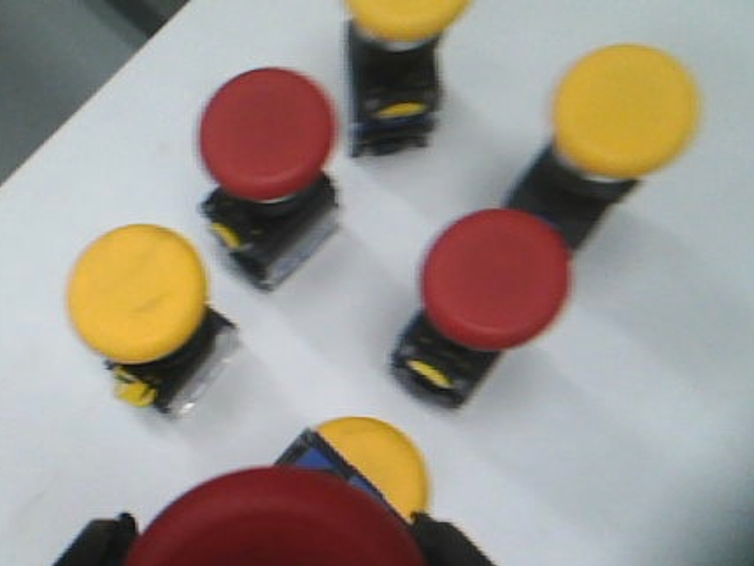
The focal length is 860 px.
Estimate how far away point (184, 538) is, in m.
0.099
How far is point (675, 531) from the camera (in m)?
0.276
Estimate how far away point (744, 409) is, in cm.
28.3
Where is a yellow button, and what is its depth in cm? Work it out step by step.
Position in the image: (628, 104)
Opposite edges: (554, 111), (698, 111)
Size in pixels = 698 - 554 = 144 px
True size ≈ 3.6 cm
Depth = focal length × true size / size in pixels = 860 × 3.6 / 144 = 21.5 cm
